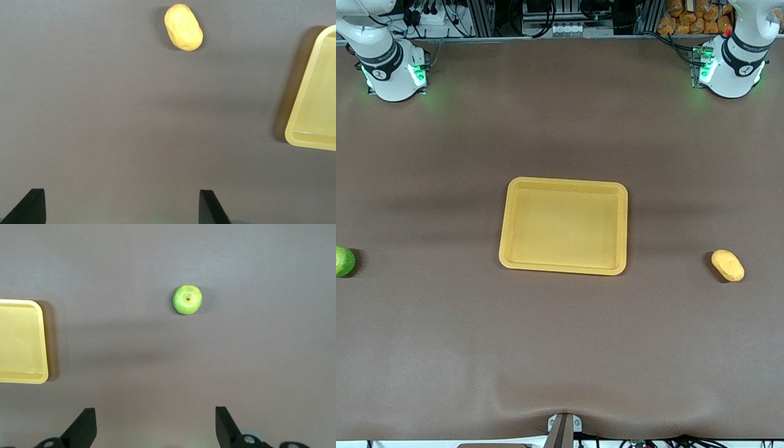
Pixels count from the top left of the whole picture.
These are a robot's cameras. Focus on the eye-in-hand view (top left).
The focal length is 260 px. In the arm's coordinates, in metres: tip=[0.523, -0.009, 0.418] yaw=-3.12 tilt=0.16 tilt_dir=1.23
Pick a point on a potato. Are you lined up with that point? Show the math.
Potato: at (183, 27)
Spot straight below the gripper: (144, 91)
Gap right in the picture ≈ 0.074 m
Gap up in the picture ≈ 0.128 m
Picture right, in the arm's axes = (cos(yaw), sin(yaw)) = (cos(-3.12), sin(-3.12)) = (-1.000, -0.022)
Picture up, in the arm's axes = (-sin(yaw), cos(yaw)) = (0.022, -1.000)
Move = gap right * picture right + gap up * picture up = 0.074 * (-1.000, -0.022) + 0.128 * (0.022, -1.000) = (-0.071, -0.130) m
Goal = tip + move = (0.523, -0.009) + (-0.071, -0.130) = (0.452, -0.139) m
Length of the move = sqrt((-0.071)^2 + (-0.130)^2) = 0.148 m
Lined up (within 0.02 m)? 0.148 >= 0.02, so no
